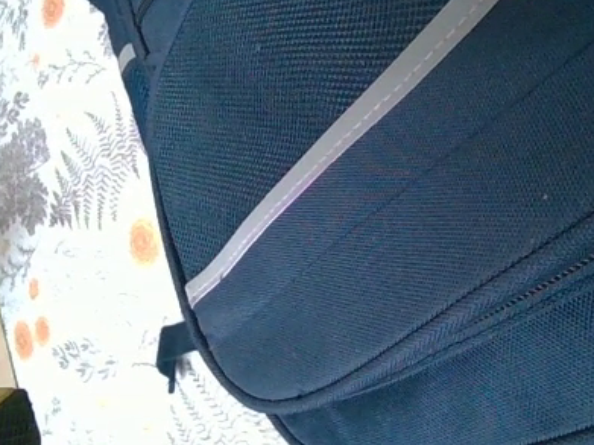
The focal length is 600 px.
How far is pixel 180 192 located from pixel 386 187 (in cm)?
11.4

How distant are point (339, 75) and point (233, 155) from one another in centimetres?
5.9

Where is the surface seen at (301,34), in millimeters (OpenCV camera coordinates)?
(1, -57, 177)

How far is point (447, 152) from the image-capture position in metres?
0.135

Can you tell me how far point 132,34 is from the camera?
1.037 ft

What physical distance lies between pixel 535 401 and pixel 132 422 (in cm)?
37.2

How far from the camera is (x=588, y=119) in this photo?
0.112 meters

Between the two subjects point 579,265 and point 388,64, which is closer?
point 579,265

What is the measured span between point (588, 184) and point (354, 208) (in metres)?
0.061

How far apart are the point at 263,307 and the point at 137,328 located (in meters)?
0.275

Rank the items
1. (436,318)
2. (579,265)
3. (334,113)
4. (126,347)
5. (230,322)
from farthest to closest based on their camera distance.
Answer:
(126,347), (230,322), (334,113), (436,318), (579,265)

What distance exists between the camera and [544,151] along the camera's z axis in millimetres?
118

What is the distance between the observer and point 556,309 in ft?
0.428

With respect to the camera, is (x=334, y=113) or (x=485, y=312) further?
(x=334, y=113)

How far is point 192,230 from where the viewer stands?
231 millimetres

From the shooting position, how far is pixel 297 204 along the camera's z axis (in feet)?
0.576

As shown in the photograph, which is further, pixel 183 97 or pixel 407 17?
pixel 183 97

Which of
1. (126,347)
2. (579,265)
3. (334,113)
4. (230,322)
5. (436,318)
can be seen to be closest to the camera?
(579,265)

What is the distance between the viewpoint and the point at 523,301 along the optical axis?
0.130 meters

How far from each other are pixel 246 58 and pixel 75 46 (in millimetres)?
343

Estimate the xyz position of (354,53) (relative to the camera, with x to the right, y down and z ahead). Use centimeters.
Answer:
(1.6, -4.6, 16.0)

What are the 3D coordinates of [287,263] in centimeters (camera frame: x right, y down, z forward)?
(-0.3, 1.2, 18.0)

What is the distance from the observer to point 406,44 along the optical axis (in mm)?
144
